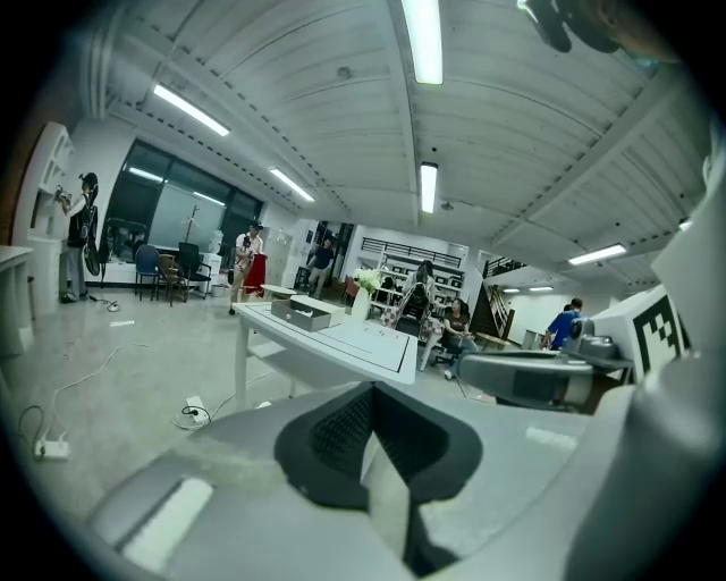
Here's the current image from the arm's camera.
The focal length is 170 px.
Query: What is the depth value of the table at (340, 342), in m? Round it. Number only.
Result: 0.6
Query: I wonder if the point at (521, 245) is further away from the camera than the point at (360, 305).
Result: Yes.
Query: i need the depth for the point at (345, 207)
(in m) Round it. Number only.
Result: 4.0
